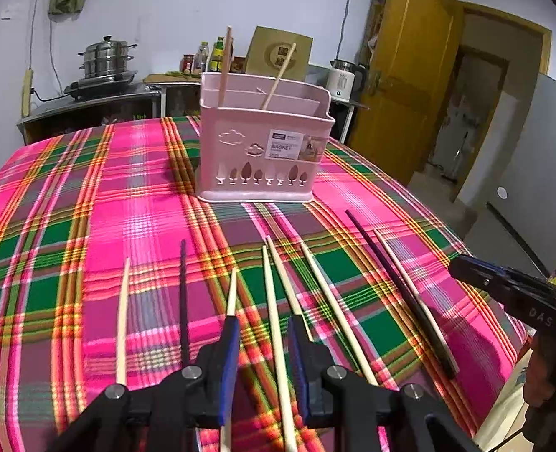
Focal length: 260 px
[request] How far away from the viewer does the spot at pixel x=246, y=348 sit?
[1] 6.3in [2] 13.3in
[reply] [1]
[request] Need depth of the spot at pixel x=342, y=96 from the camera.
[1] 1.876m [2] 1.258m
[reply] [2]
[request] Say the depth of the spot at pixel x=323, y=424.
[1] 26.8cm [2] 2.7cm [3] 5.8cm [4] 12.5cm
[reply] [3]
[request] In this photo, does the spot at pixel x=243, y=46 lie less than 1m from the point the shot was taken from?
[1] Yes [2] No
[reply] [2]
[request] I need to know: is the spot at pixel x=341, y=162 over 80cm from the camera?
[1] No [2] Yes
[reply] [1]
